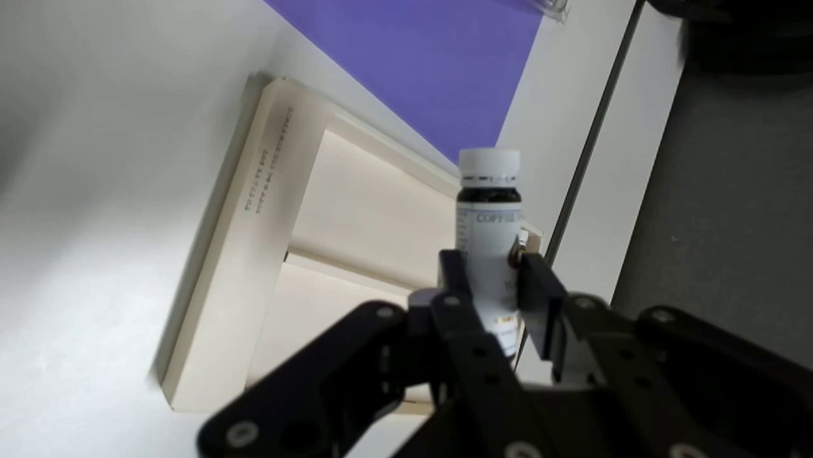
I'd like the real length of the white cap at 490,164, please. I need it in m.
Answer:
0.021
Give me the width of the white cap at 490,164, please. I need it in m.
Answer:
0.014
Quick one: depth of the white cap at 490,164? I need it in m.
Answer:
0.163
Depth reading at the bottle at 490,199? I need it in m.
Answer:
0.162
